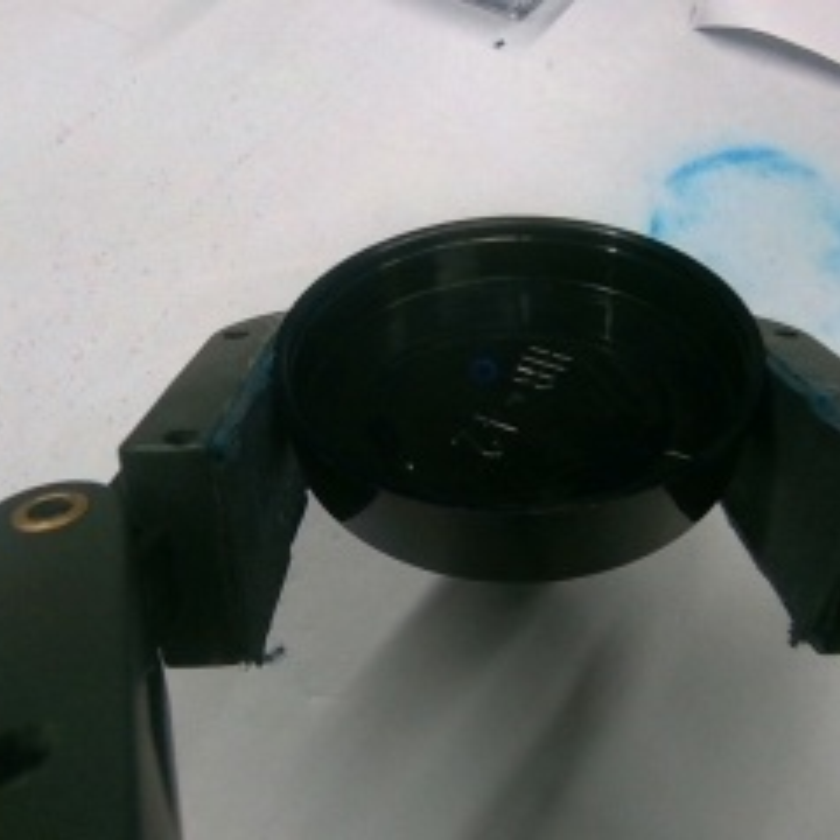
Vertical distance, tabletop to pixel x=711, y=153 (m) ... 0.000
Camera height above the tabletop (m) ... 0.126
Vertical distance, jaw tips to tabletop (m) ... 0.032
